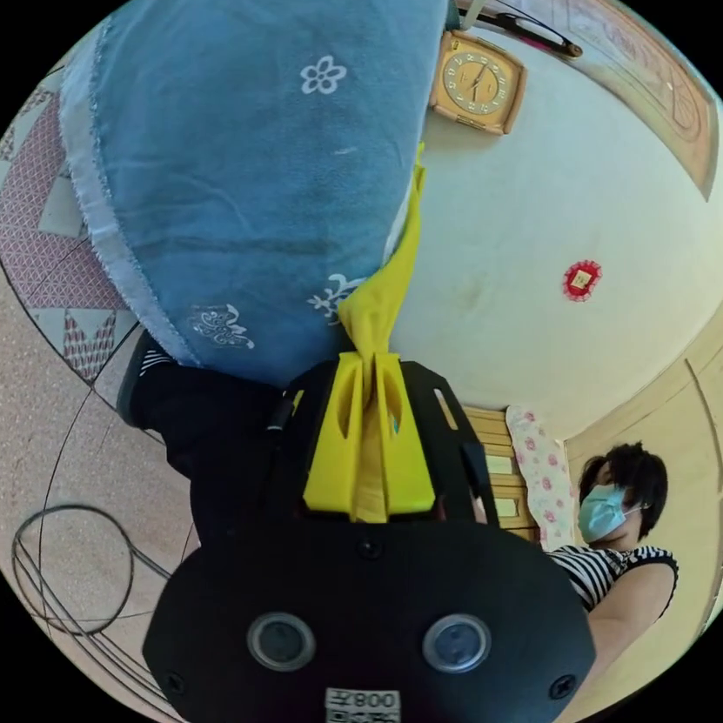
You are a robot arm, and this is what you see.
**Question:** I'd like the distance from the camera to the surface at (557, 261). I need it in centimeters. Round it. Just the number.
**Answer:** 95

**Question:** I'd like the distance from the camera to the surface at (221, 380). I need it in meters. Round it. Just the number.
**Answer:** 0.31

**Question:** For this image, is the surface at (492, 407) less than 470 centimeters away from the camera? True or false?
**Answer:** true

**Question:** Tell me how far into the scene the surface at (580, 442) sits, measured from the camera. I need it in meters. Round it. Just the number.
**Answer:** 2.17

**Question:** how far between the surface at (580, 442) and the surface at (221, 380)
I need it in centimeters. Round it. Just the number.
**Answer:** 360

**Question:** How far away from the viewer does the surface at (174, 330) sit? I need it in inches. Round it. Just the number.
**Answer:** 10

